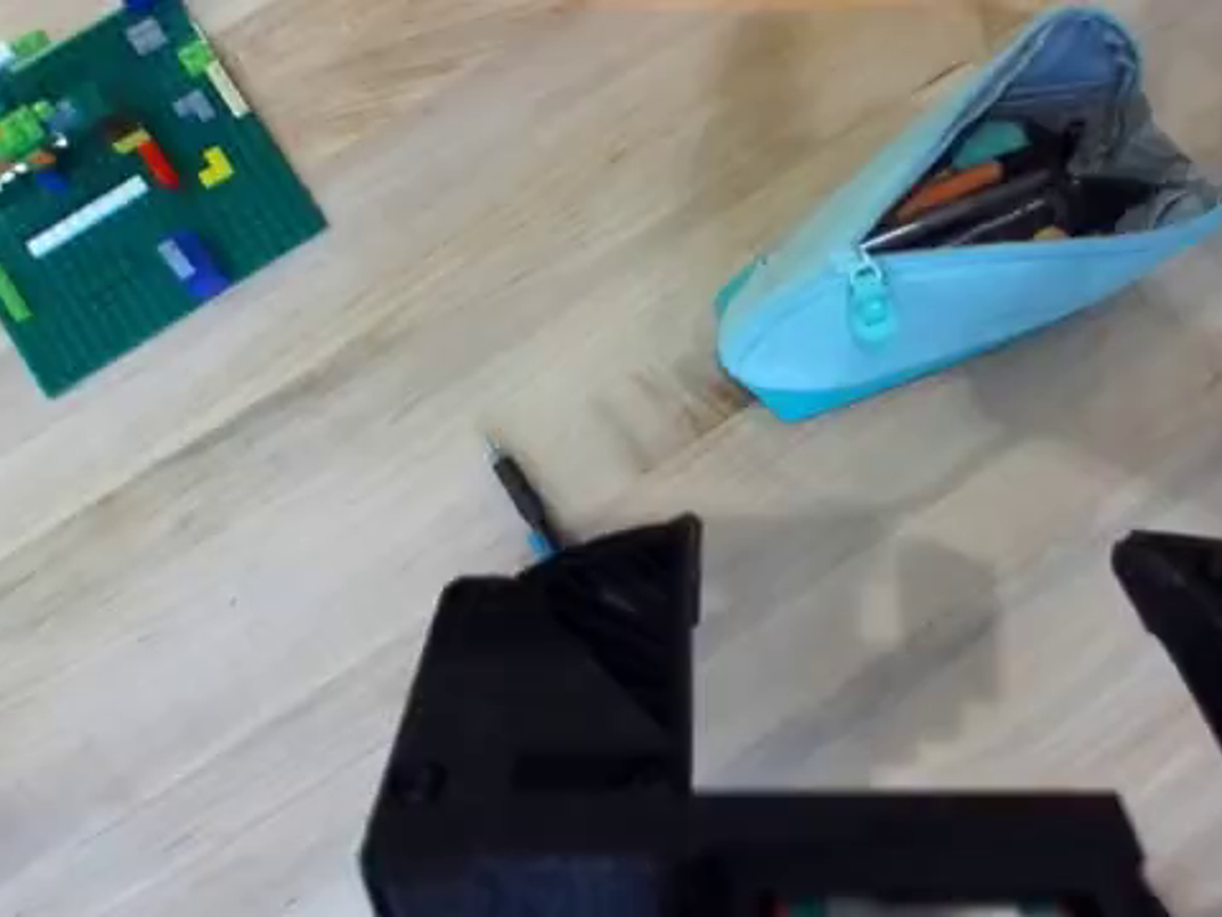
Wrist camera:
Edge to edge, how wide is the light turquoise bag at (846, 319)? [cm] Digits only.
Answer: 10.2
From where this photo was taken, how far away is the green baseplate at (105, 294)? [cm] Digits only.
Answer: 46.6
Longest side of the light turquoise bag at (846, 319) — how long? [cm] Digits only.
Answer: 23.1
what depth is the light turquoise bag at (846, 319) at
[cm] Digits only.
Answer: 39.6
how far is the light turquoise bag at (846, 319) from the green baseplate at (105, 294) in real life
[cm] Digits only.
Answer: 36.9
